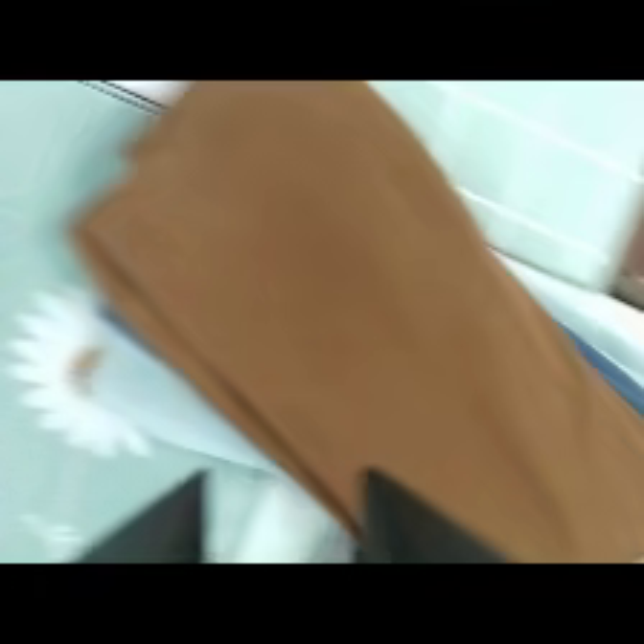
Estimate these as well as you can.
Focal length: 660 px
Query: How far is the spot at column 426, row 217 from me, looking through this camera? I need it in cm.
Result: 43.8 centimeters
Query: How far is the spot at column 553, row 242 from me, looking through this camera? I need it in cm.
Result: 45.4 centimeters
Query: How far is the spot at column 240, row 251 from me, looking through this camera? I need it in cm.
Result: 43.3 centimeters
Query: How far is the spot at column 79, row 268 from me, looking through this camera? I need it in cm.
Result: 45.7 centimeters
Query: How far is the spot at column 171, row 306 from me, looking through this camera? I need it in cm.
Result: 43.6 centimeters
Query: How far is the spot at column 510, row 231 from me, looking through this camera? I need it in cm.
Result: 45.4 centimeters
